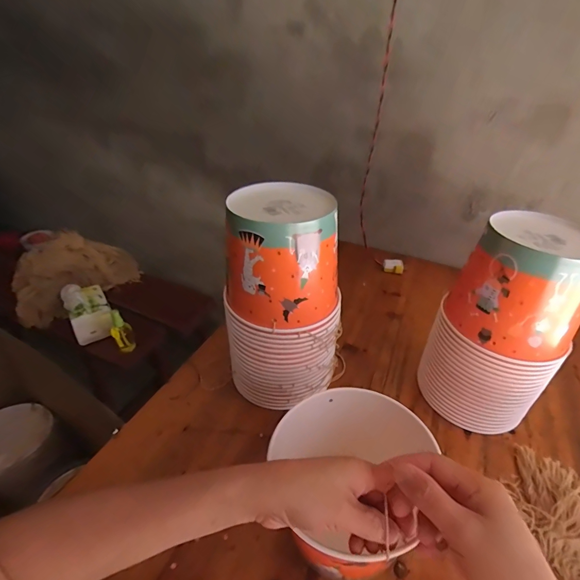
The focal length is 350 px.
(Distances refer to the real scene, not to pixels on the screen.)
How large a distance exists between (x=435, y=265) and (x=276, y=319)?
0.567 metres

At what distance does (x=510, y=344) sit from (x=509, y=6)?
0.587 meters

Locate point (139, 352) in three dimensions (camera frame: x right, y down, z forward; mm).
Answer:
(-408, 172, 955)

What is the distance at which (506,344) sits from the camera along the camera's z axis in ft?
1.333

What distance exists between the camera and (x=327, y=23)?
2.442ft

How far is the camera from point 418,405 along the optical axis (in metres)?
0.524

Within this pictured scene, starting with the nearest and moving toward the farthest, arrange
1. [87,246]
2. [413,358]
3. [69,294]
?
[413,358] → [69,294] → [87,246]

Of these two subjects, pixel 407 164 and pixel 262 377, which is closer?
pixel 262 377

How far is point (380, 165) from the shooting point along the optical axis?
787 millimetres

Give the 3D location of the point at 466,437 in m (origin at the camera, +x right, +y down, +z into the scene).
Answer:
(0.254, 0.213, 0.481)

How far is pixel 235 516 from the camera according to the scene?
0.850 ft

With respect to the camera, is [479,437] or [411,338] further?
[411,338]

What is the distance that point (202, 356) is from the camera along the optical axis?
0.607m

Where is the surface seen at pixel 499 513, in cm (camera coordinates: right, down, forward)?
(13.6, 14.5, 21.2)

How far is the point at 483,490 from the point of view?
0.741 feet

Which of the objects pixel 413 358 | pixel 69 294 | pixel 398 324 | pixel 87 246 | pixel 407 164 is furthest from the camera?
pixel 87 246

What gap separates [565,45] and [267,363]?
728mm

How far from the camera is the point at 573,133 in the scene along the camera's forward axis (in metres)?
0.644

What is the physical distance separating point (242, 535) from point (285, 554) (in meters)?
0.052

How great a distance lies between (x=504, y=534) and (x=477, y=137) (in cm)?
72.8

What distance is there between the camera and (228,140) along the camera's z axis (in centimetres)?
111.3

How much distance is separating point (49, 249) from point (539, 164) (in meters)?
1.179

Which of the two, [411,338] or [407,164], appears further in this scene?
[407,164]
